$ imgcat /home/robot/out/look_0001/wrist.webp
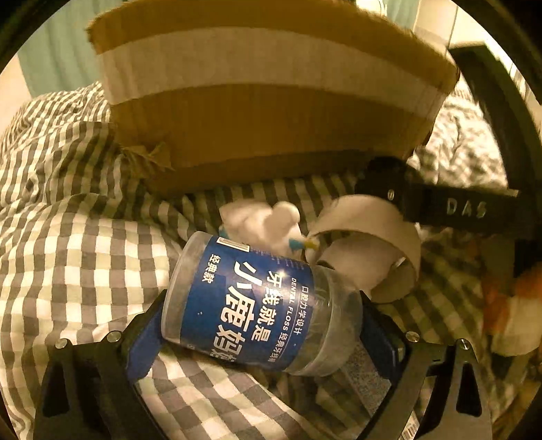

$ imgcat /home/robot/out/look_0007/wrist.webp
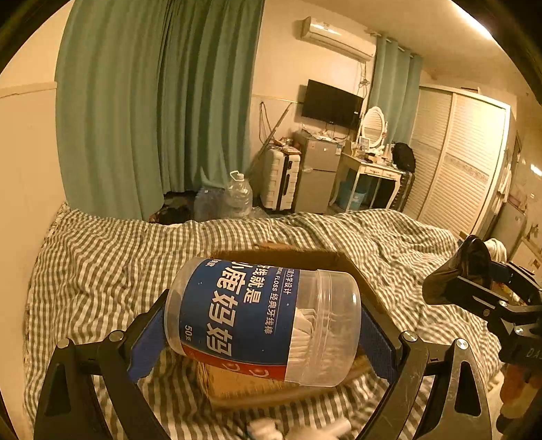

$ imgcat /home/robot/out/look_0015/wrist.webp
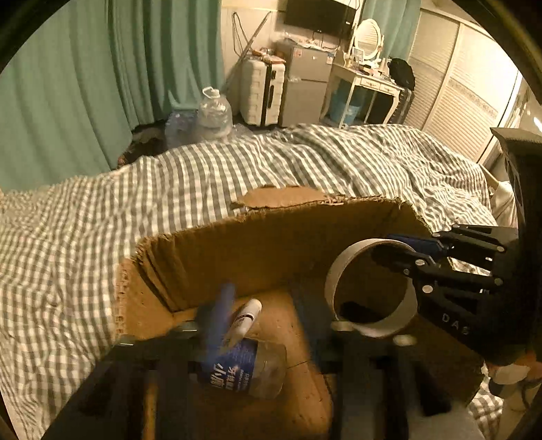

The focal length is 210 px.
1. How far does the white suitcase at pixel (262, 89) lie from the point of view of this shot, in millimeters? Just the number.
1465
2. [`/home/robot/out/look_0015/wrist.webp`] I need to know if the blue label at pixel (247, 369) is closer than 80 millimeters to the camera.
No.
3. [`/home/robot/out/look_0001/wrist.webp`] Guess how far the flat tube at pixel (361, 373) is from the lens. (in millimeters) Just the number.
90
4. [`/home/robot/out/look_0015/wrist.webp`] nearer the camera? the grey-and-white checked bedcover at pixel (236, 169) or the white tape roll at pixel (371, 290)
white tape roll
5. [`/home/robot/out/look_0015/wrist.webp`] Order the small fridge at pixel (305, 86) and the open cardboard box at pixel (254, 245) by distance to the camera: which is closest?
open cardboard box
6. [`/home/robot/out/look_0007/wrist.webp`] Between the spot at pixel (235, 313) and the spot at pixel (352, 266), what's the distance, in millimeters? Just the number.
343
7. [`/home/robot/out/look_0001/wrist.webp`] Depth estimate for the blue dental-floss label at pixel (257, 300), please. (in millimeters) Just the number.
82
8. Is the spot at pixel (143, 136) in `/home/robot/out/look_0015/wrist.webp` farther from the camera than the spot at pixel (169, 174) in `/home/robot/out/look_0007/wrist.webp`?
No.
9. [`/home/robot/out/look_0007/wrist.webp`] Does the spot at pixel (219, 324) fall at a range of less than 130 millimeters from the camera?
Yes.
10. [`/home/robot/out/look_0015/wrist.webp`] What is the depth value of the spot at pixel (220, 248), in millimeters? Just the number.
163
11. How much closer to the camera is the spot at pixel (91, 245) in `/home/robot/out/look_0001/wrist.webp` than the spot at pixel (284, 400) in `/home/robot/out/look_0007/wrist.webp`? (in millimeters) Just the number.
124
